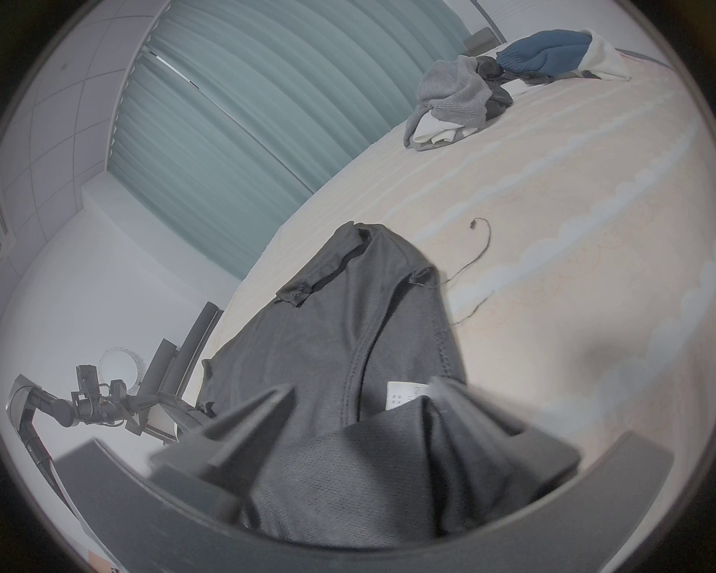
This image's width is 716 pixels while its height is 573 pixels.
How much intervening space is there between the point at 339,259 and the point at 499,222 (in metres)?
0.156

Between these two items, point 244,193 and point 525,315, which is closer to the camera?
point 525,315

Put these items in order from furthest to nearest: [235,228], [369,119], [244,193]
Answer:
[235,228]
[244,193]
[369,119]

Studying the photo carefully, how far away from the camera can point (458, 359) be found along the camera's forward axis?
0.274 feet

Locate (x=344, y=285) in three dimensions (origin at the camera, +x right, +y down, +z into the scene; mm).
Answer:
(-13, -2, 192)

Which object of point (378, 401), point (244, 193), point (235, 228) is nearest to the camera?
point (378, 401)

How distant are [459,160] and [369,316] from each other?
21.8cm

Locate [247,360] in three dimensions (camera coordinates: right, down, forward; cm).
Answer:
(-16.7, 11.1, 25.7)

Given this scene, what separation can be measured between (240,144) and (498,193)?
185.8cm

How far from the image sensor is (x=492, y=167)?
0.475 feet

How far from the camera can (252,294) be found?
0.561 meters

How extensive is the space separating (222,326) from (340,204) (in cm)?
65.1

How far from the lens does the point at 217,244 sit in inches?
76.94

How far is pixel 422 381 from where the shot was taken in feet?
0.283

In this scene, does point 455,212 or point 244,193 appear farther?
point 244,193

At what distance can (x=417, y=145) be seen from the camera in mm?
303

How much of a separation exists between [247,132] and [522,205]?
1834 millimetres

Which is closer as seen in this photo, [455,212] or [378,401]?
[378,401]

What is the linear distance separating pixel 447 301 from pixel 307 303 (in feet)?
0.548

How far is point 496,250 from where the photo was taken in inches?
4.02

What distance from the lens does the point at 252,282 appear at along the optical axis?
0.732 meters

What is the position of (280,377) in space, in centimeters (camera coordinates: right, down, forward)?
(-7.7, 9.0, 17.6)

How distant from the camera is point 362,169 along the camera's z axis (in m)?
0.591
